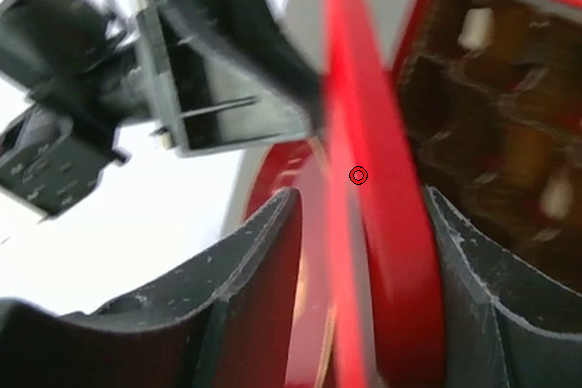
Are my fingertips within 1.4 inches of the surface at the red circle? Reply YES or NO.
YES

